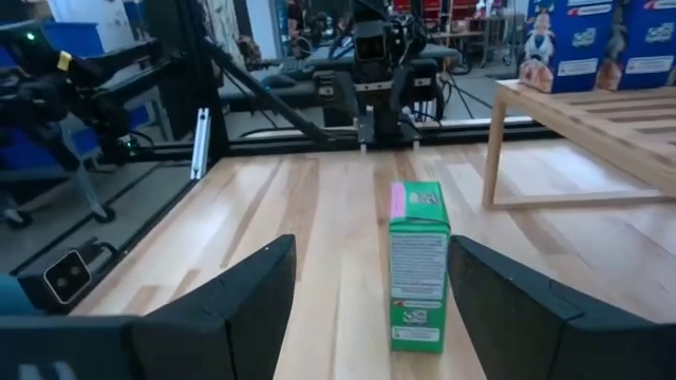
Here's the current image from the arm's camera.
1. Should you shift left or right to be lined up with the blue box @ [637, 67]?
right
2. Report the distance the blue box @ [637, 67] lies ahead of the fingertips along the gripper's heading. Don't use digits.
two hundred thirty millimetres
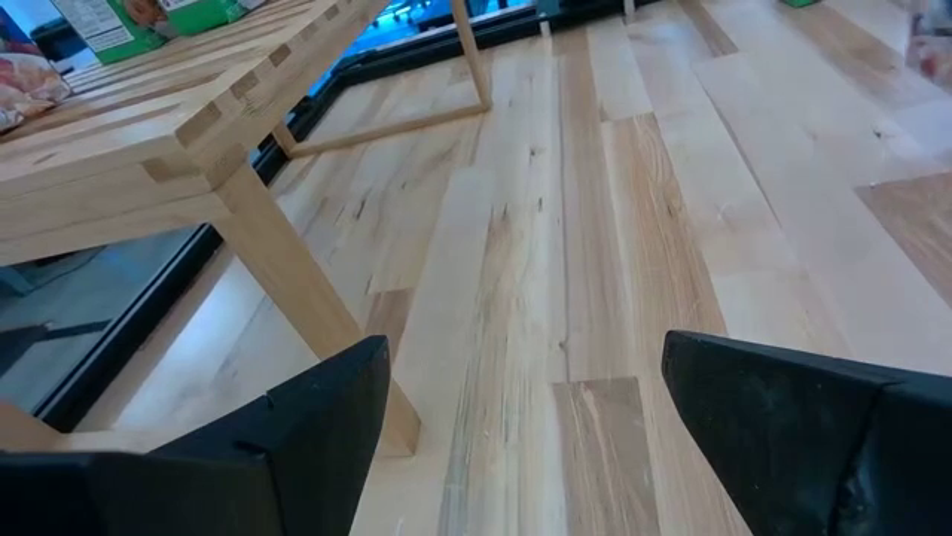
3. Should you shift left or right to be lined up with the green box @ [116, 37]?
left
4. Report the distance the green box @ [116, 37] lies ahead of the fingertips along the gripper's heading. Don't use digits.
two hundred thirteen millimetres
